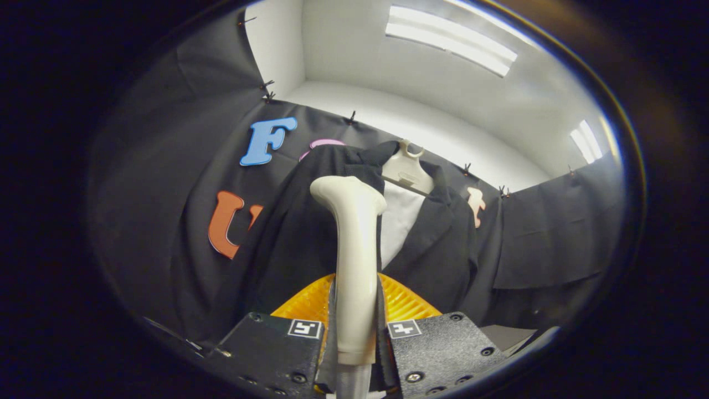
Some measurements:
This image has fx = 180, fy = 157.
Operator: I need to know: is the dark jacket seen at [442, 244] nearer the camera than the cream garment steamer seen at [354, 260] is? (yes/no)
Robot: No
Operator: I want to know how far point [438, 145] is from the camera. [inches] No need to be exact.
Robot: Roughly 60 inches from the viewpoint.
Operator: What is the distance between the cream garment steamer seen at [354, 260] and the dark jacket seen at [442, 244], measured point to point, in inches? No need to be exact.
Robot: The distance is about 9 inches.
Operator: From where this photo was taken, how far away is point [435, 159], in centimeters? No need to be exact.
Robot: The camera is 104 centimeters from point [435, 159].
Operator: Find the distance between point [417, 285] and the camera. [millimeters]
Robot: It's 232 millimeters away.
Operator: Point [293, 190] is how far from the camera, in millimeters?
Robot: Maybe 252 millimeters.
